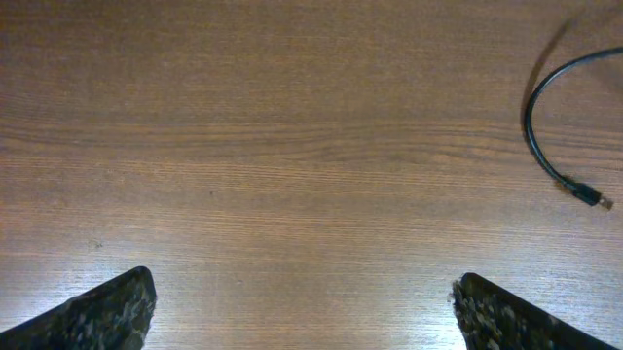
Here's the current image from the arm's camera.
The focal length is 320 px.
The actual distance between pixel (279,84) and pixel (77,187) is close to 219 mm.
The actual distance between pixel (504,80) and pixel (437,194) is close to 128 mm.
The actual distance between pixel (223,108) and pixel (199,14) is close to 92 mm.
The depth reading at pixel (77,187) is 303 mm.
